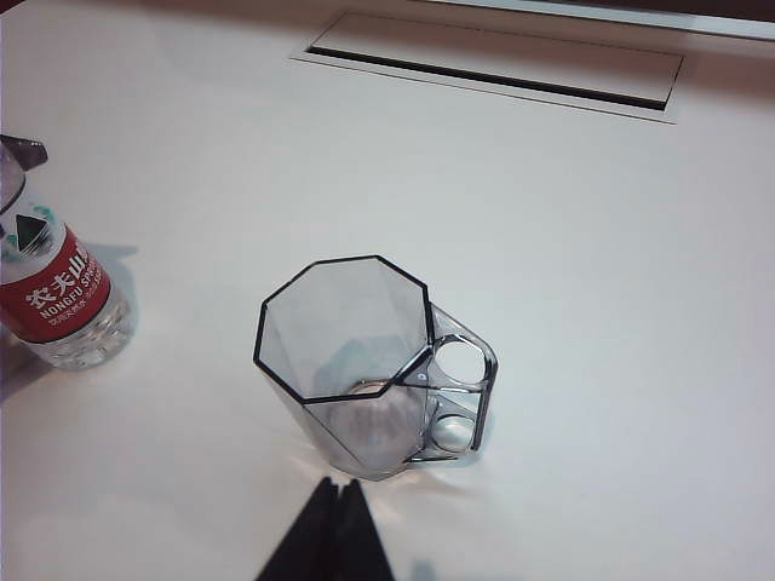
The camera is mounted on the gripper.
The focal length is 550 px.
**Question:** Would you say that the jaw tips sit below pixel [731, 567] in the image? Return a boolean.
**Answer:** False

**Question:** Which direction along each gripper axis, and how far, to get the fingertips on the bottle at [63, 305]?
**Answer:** Left by 18.7 centimetres, down by 9.4 centimetres and forward by 20.2 centimetres

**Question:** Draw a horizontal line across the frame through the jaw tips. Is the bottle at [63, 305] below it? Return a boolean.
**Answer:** False

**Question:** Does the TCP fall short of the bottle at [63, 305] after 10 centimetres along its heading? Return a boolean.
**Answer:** True

